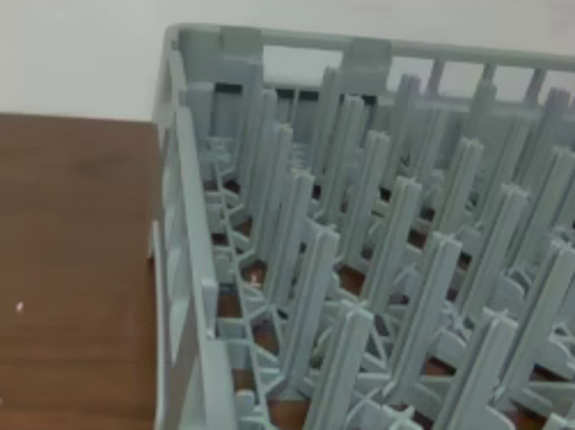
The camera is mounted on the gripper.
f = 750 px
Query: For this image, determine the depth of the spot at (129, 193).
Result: approximately 501 mm
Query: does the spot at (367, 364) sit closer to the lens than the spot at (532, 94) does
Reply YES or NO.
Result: YES
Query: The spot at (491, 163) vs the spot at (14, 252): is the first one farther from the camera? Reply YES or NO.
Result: YES
